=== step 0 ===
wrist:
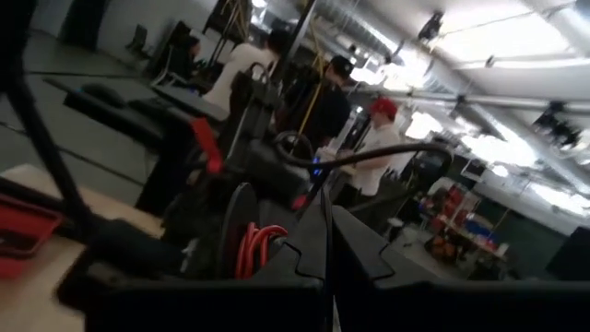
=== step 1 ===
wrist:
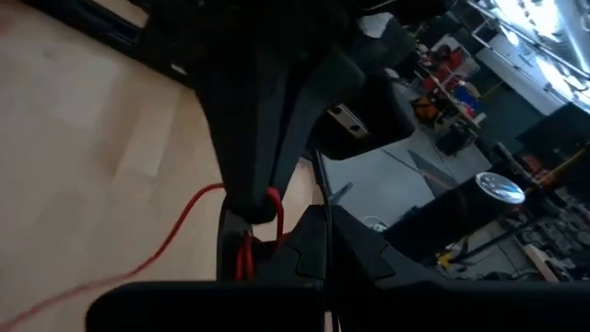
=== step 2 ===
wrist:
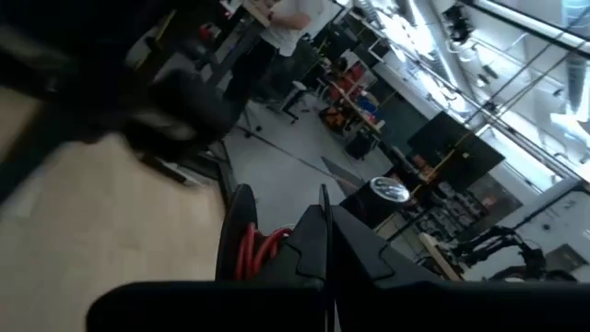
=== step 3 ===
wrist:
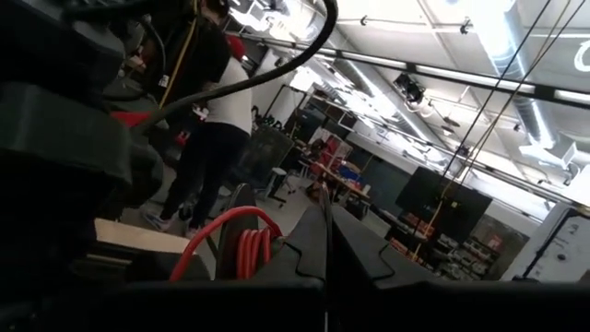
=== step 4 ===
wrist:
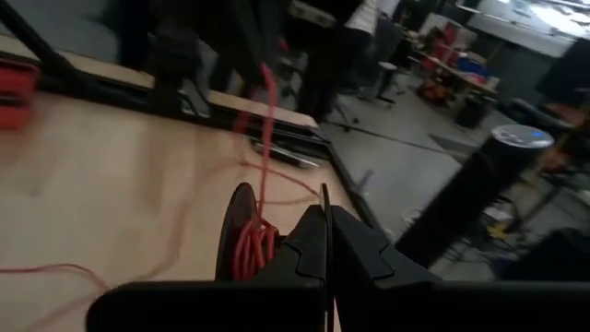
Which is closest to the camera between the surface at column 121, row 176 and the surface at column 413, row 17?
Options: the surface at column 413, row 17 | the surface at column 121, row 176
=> the surface at column 121, row 176
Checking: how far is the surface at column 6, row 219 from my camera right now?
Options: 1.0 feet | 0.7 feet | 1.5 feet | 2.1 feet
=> 1.0 feet
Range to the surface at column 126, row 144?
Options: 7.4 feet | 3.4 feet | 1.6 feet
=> 1.6 feet
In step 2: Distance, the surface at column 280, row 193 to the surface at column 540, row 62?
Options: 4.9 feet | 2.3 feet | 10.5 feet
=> 10.5 feet
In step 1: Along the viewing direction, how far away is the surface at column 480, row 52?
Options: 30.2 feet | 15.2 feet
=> 15.2 feet
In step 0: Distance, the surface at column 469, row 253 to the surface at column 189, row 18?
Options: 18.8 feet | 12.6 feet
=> 18.8 feet
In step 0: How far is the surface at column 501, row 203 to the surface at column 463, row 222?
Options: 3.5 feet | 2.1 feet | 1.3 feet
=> 2.1 feet
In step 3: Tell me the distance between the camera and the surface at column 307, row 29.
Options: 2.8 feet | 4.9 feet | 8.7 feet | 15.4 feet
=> 15.4 feet
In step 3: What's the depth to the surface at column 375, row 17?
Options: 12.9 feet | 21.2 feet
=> 12.9 feet
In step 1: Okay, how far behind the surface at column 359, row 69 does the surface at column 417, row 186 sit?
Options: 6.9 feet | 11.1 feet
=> 11.1 feet
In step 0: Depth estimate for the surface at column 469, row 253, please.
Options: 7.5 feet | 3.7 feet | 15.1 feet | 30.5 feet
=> 15.1 feet
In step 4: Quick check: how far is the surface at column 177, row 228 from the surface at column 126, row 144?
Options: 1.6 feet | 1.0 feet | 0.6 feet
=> 0.6 feet
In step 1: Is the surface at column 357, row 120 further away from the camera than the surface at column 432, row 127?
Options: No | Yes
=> No
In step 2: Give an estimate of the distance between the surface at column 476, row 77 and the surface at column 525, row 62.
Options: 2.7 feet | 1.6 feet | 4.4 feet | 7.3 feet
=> 2.7 feet
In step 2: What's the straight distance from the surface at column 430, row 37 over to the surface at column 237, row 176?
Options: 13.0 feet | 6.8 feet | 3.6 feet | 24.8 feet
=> 13.0 feet
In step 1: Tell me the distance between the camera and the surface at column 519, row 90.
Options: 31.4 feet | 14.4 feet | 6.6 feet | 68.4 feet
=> 14.4 feet
